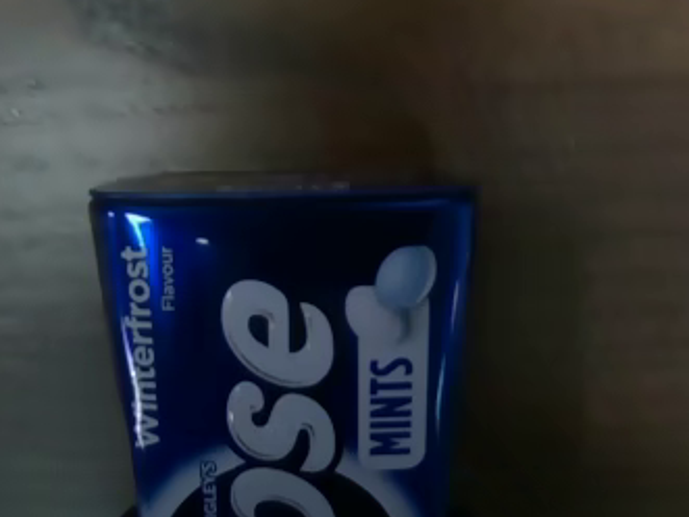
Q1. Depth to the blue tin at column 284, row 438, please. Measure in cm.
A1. about 6.1 cm

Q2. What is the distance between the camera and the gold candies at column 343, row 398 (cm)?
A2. not in view

